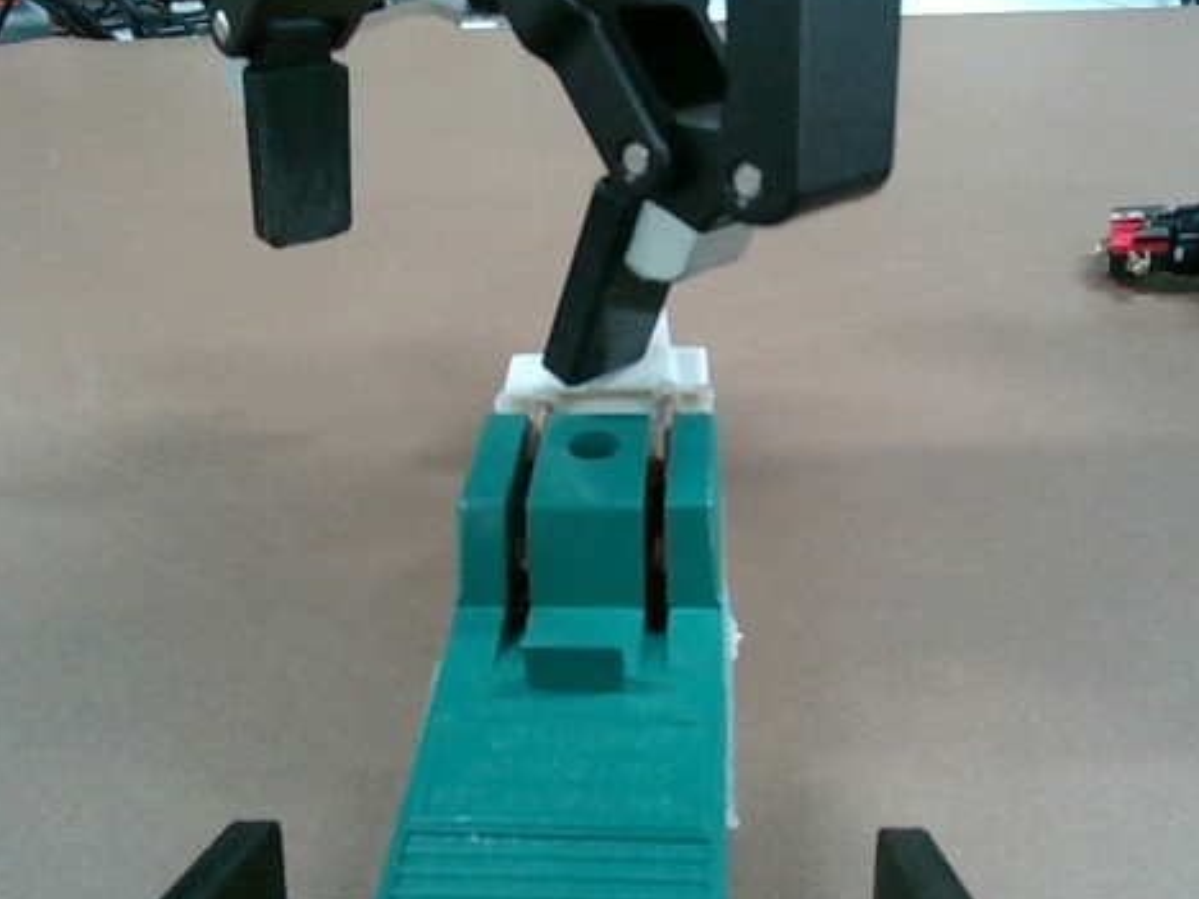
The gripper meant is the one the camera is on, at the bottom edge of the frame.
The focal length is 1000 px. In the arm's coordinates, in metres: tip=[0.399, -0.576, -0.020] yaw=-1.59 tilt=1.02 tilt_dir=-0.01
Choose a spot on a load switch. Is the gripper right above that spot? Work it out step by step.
Load switch: pixel (572, 833)
Going straight down, the gripper lands at: (581, 883)
Gap right in the picture ≈ 0.002 m
Gap up in the picture ≈ -0.020 m (as if seen from straight overhead; perspective puts the point's pixel above the landing spot)
Picture right, in the arm's axes = (cos(yaw), sin(yaw)) = (cos(-1.59), sin(-1.59)) = (-0.019, -1.000)
Picture up, in the arm's axes = (-sin(yaw), cos(yaw)) = (1.000, -0.019)
Move = gap right × picture right + gap up × picture up = 0.002 × (-0.019, -1.000) + (-0.020) × (1.000, -0.019) = (-0.020, -0.002) m
Target = tip + move = (0.399, -0.576) + (-0.020, -0.002) = (0.379, -0.578) m
Length of the move = √((-0.020)² + (-0.002)²) = 0.02010 m
Lined up (within 0.02 m)? 0.02010 ≥ 0.02, so no
